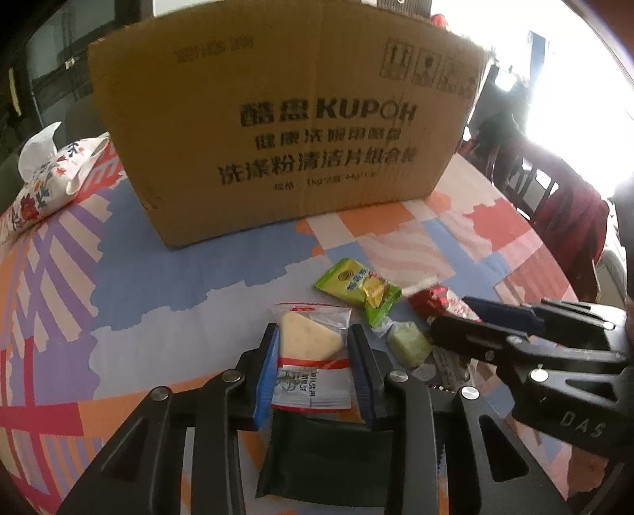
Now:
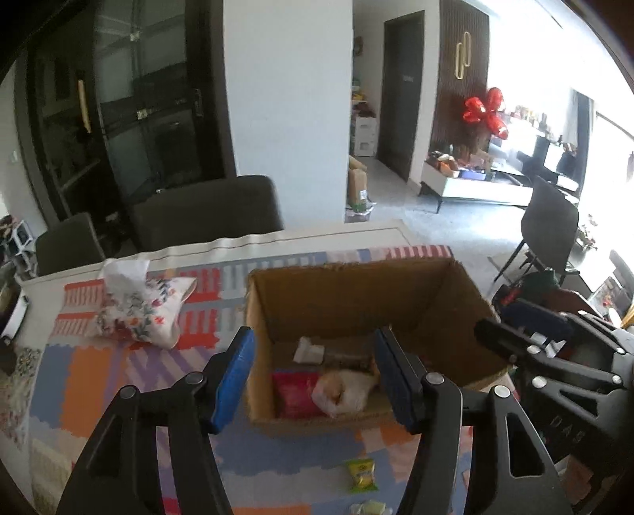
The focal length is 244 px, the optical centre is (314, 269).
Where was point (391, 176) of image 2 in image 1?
hidden
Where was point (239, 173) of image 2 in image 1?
hidden
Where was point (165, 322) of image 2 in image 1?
[67, 173]
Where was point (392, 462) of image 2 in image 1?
[372, 260]
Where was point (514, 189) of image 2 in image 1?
hidden
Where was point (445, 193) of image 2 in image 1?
hidden
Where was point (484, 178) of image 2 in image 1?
hidden
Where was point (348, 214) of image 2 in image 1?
hidden
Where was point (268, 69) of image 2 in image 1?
out of view
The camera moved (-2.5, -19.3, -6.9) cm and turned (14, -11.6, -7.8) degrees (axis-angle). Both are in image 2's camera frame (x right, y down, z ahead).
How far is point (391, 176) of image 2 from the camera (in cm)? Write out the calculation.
Match in image 1: hidden, so can't triangulate
Depth: about 271.7 cm
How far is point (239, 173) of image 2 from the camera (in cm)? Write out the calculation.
Match in image 1: hidden, so can't triangulate
Depth: about 116.8 cm
